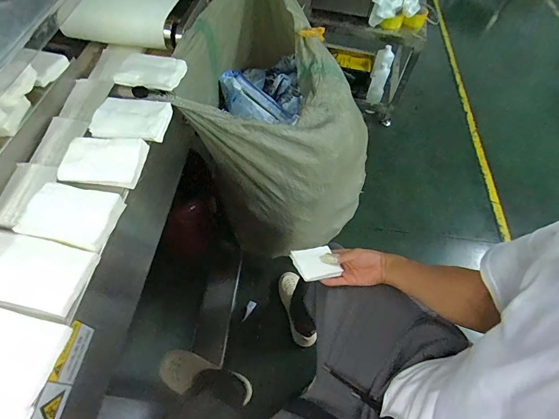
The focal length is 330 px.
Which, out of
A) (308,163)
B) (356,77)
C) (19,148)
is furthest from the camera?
(356,77)

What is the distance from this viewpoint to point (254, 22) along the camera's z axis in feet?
3.33

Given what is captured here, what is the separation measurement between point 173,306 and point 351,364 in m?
0.81

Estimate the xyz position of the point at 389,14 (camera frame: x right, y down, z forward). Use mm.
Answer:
(440, -784, 1336)

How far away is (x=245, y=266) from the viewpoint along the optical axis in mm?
1273

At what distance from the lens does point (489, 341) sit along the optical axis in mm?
335

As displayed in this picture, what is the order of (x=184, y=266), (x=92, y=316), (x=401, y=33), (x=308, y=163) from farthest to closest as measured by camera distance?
1. (x=401, y=33)
2. (x=184, y=266)
3. (x=92, y=316)
4. (x=308, y=163)

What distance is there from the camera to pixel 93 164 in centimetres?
43.3

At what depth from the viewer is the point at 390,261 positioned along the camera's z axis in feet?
2.28

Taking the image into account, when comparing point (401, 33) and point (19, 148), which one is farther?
point (401, 33)

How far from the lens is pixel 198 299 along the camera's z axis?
1244mm

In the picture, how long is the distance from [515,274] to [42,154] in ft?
2.20

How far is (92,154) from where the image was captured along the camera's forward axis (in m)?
0.44

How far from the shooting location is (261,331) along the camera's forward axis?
129.9 cm

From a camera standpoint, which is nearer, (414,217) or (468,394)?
(468,394)

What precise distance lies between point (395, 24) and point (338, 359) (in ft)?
4.48

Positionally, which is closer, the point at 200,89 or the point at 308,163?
the point at 200,89

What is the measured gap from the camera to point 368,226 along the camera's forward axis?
4.906 feet

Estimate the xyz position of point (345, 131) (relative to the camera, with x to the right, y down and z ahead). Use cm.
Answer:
(17.1, -20.4, 86.8)

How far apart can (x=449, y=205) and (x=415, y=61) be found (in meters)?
0.72

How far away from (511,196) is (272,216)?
1.30 m

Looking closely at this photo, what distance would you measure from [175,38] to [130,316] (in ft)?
2.92

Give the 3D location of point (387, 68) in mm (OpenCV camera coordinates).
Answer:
(570, -745, 1758)
